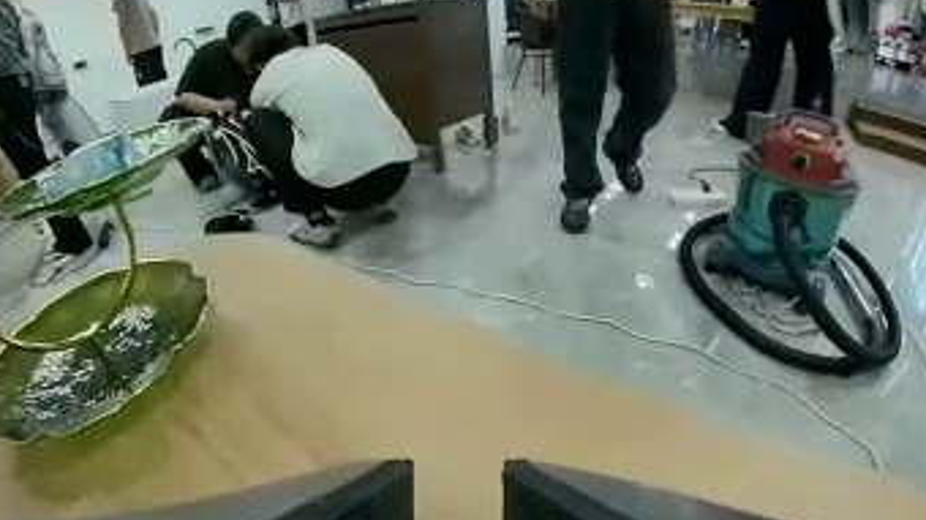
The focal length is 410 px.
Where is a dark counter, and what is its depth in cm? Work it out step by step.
Location: (420, 61)
Edges: (400, 4), (420, 144)
Size in pixels = √((420 − 400)² + (144 − 4)²) = 141 px
Real size ≈ 60.6 cm
Depth = focal length × real size / size in pixels = 410 × 60.6 / 141 = 176.2 cm
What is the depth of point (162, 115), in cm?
177.5
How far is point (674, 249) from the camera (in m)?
1.201
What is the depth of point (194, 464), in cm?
24.0
